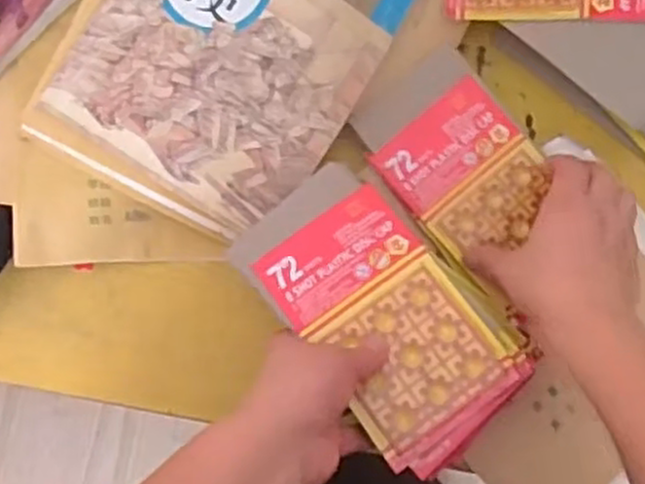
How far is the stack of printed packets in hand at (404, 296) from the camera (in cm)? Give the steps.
Edges: (287, 196), (482, 425)
Actual span ~ 19.4 cm
Span in the image = sqrt((482 - 287)**2 + (425 - 196)**2) = 301 px
Focal length ~ 760 px
Distance from the camera = focal length * actual span / span in the image = 760 * 19.4 / 301 = 49.0 cm
